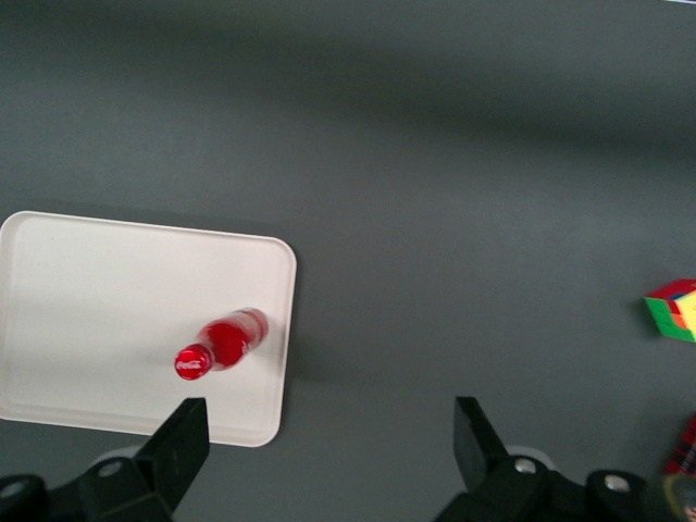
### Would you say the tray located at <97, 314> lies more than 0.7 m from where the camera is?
No.

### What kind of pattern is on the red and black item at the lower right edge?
A plaid or checked pattern

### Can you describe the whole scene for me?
A pale rectangular tray with a small red bottle lying on it sits at the left of a dark grey surface. A colourful puzzle cube and a red and black patterned item are partly visible at the right edge. Two black gripper fingers reach in from the bottom.

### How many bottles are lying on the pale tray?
One

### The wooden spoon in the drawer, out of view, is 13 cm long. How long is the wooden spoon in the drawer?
The wooden spoon is 13 cm long.

